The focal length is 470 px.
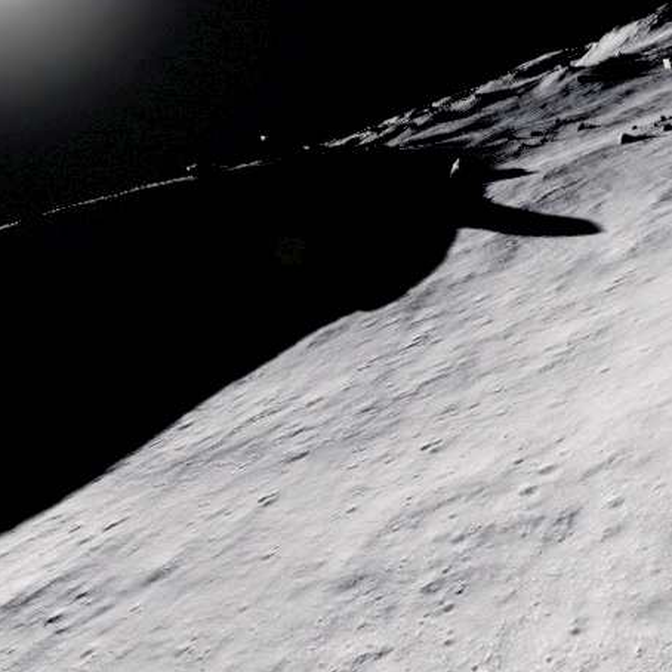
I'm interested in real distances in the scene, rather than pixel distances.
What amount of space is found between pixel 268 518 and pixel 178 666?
5.29m

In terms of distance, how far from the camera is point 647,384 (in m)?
13.9

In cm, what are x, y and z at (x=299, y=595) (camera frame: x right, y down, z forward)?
(-90, 687, 1251)

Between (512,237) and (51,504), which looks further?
(512,237)

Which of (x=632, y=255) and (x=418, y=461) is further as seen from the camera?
(x=632, y=255)

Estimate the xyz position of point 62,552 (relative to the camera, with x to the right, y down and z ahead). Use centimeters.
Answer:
(-1252, 1009, 2298)

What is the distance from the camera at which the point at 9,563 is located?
25075 millimetres

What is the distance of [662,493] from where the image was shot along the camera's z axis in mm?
9817

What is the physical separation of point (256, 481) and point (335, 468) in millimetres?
3919

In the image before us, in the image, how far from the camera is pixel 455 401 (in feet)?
62.5

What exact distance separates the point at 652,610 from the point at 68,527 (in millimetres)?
27087

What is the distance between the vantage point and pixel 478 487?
13268 millimetres

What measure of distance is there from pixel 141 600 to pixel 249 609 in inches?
195

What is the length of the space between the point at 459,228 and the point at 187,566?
44060 mm

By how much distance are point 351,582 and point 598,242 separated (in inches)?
1136

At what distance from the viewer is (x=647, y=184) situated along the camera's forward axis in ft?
119

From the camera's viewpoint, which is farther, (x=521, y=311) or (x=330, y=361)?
(x=330, y=361)

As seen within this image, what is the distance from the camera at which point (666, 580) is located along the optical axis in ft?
26.4

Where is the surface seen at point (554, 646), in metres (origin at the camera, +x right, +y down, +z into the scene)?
(3.98, 5.63, 8.17)

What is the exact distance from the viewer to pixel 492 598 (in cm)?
970

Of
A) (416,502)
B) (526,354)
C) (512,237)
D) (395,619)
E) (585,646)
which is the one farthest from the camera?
(512,237)

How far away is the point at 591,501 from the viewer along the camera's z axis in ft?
35.4

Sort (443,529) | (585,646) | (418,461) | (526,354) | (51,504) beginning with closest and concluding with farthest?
1. (585,646)
2. (443,529)
3. (418,461)
4. (526,354)
5. (51,504)
